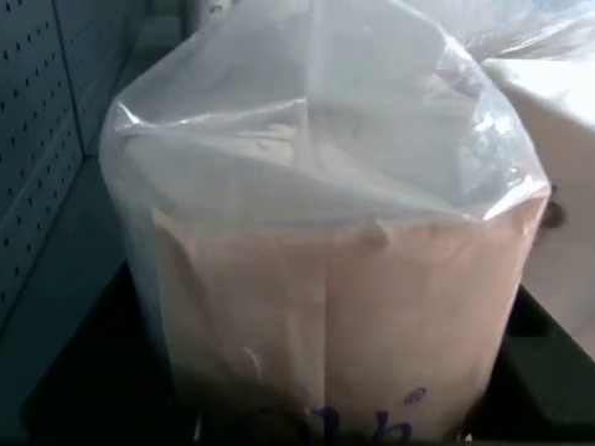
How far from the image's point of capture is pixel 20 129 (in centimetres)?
28.1

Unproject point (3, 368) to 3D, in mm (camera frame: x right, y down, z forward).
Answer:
(-163, 81, 215)

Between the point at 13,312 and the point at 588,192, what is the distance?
31.0 centimetres

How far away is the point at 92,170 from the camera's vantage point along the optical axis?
39.6cm

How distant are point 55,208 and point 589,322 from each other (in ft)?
1.19

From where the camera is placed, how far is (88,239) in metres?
0.31

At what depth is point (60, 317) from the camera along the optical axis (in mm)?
245

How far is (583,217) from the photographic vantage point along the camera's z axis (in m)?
0.18

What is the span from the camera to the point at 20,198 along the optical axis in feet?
0.89

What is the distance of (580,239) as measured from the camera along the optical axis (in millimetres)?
182

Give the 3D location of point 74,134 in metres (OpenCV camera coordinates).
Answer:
(-0.221, -0.088, 0.394)

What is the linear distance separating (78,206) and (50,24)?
0.17 metres

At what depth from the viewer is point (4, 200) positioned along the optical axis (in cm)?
25.1

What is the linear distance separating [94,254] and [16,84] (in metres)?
0.13

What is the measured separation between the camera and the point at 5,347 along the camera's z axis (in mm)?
224

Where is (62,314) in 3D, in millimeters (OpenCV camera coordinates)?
(-148, 57, 248)

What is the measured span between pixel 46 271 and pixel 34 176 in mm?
77

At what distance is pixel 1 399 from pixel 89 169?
25.0 centimetres
